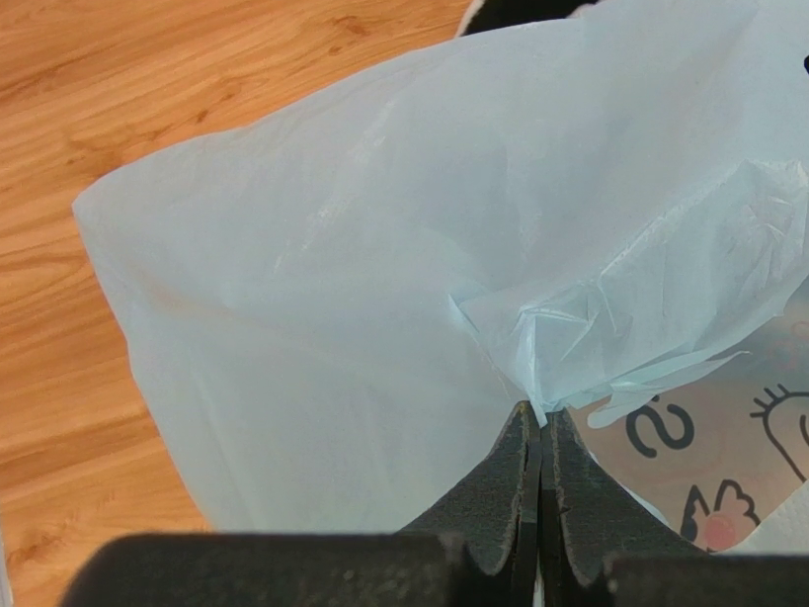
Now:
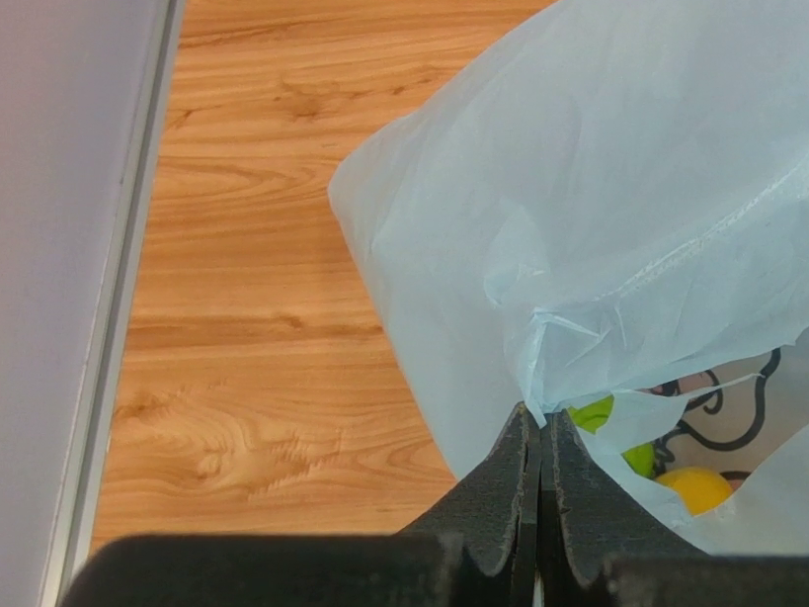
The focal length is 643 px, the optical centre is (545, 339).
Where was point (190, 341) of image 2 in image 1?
[62, 462]
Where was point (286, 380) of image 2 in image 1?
[176, 476]
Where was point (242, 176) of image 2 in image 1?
[60, 263]
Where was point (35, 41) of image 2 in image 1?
out of view
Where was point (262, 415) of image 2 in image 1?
[162, 520]
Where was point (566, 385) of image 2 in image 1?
moved
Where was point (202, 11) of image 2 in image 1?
out of view
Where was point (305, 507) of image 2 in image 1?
hidden
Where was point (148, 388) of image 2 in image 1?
[33, 524]
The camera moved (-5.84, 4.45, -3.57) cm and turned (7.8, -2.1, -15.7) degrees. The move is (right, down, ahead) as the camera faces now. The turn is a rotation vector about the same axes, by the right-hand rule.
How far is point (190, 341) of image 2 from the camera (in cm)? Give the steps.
Same point in image 1: (62, 462)
Lens distortion: small
Without the rotation = (62, 462) rotated by (-7.8, 2.1, 15.7) degrees = (61, 416)
Parallax in x = 61 - 190 = -129 px
Pixels from centre = 61 - 545 = -484 px
Depth = (focal length × move right - pixels from centre × move ahead) / parallax = (643 × (-5.84) - (-484) × (-3.57)) / (-129) = (-3755.12 - 1727.88) / (-129) = -5483 / (-129) = 42.5 cm
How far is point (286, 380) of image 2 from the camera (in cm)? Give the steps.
Same point in image 1: (176, 476)
Lens distortion: small
Without the rotation = (176, 476) rotated by (-7.8, 2.1, 15.7) degrees = (162, 461)
Parallax in x = 162 - 286 = -124 px
Pixels from centre = 162 - 545 = -383 px
Depth = (focal length × move right - pixels from centre × move ahead) / parallax = (643 × (-5.84) - (-383) × (-3.57)) / (-124) = (-3755.12 - 1367.31) / (-124) = -5122.43 / (-124) = 41.3 cm
